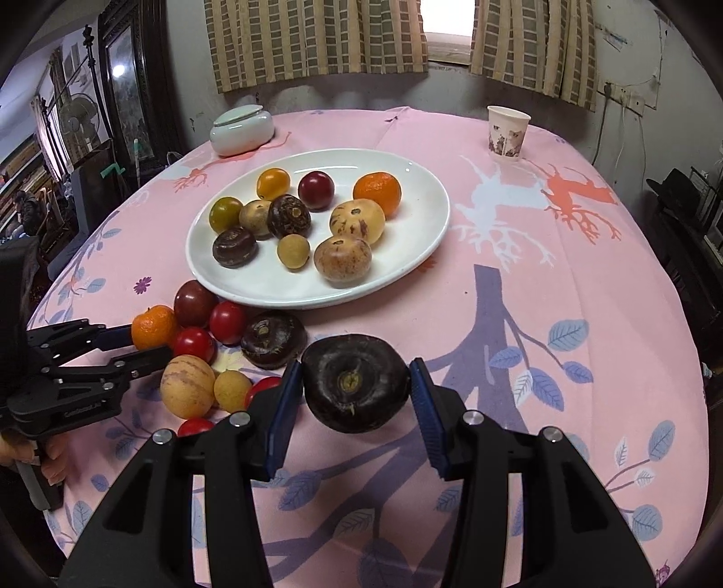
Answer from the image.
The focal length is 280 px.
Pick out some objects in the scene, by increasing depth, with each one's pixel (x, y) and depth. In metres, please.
1. red cherry tomato: [194, 426]; 0.129 m
2. red cherry tomato: [267, 382]; 0.145 m
3. small yellow longan: [231, 387]; 0.147 m
4. red cherry tomato: [196, 341]; 0.168 m
5. red cherry tomato: [228, 320]; 0.176 m
6. small yellow longan: [293, 250]; 0.214 m
7. green cherry tomato: [224, 214]; 0.245 m
8. white oval plate: [420, 222]; 0.248 m
9. red cherry tomato: [316, 189]; 0.260 m
10. yellow cherry tomato: [273, 183]; 0.282 m
11. patterned paper cup: [508, 127]; 0.317 m

